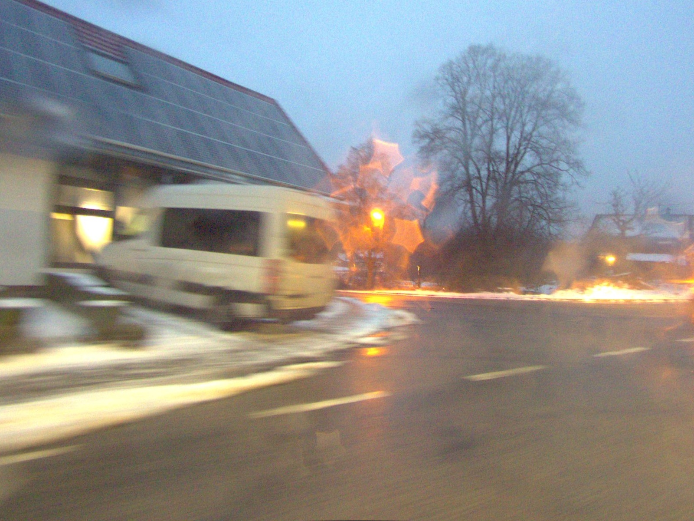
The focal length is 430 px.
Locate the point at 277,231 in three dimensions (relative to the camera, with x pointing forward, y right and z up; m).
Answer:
(7.22, -1.16, 0.47)

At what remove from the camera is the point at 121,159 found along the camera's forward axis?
10603 mm

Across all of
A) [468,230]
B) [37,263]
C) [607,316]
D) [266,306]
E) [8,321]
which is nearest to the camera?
[8,321]

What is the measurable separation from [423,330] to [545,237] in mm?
28859

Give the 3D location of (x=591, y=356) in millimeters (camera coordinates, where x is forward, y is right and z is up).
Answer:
(6914, 4048, -1515)

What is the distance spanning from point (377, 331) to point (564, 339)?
3.70 meters

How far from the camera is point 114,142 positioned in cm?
1059

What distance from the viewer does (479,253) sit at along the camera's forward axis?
29.3 meters

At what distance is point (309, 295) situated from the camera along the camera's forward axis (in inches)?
314

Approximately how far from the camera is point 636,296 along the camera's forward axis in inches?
820

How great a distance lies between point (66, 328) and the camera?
5.99m

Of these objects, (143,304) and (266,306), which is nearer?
(266,306)

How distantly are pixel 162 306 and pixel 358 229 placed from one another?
28471 mm

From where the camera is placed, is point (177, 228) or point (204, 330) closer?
point (204, 330)

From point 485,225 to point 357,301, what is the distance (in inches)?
1024

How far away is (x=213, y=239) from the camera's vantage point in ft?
25.9

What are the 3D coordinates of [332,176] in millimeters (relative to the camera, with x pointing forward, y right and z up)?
(17322, -581, 3261)

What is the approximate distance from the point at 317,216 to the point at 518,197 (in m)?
34.5

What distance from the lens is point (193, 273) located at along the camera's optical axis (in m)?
8.06

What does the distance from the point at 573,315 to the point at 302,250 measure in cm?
930

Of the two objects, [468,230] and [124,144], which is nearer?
[124,144]

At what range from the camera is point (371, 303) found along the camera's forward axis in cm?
1483

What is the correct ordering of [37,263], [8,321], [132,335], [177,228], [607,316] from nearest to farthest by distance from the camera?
[8,321] → [132,335] → [177,228] → [37,263] → [607,316]
